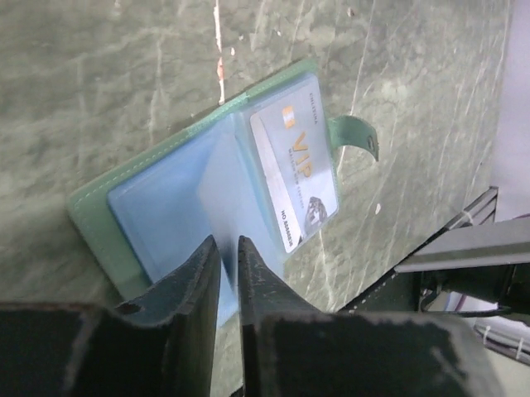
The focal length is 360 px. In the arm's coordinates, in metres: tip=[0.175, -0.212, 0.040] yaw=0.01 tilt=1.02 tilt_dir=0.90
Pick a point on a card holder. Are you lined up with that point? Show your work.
Card holder: at (190, 192)
Spot straight below the gripper: (192, 231)
Gap right in the picture ~ -0.001 m
Gap up in the picture ~ 0.018 m
Picture right, in the arm's axes = (cos(yaw), sin(yaw)) = (cos(0.01), sin(0.01)) = (1.000, 0.010)
Picture up, in the arm's axes = (-sin(yaw), cos(yaw)) = (-0.010, 1.000)
Move = gap right * picture right + gap up * picture up = -0.001 * (1.000, 0.010) + 0.018 * (-0.010, 1.000) = (-0.001, 0.018) m
Goal = tip + move = (0.175, -0.212) + (-0.001, 0.018) = (0.174, -0.194) m
Distance to move = sqrt((-0.001)**2 + 0.018**2) = 0.018 m
Lined up (within 0.02 m)? 0.018 < 0.02, so yes
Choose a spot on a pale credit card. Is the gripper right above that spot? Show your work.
Pale credit card: at (287, 124)
Spot straight below the gripper: (192, 231)
Gap right in the picture ~ 0.057 m
Gap up in the picture ~ 0.050 m
Picture right, in the arm's axes = (cos(yaw), sin(yaw)) = (cos(0.01), sin(0.01)) = (1.000, 0.010)
Picture up, in the arm's axes = (-sin(yaw), cos(yaw)) = (-0.010, 1.000)
Move = gap right * picture right + gap up * picture up = 0.057 * (1.000, 0.010) + 0.050 * (-0.010, 1.000) = (0.057, 0.051) m
Goal = tip + move = (0.175, -0.212) + (0.057, 0.051) = (0.232, -0.161) m
Distance to move = sqrt(0.057**2 + 0.051**2) = 0.076 m
Lined up (within 0.02 m)? 0.076 >= 0.02, so no
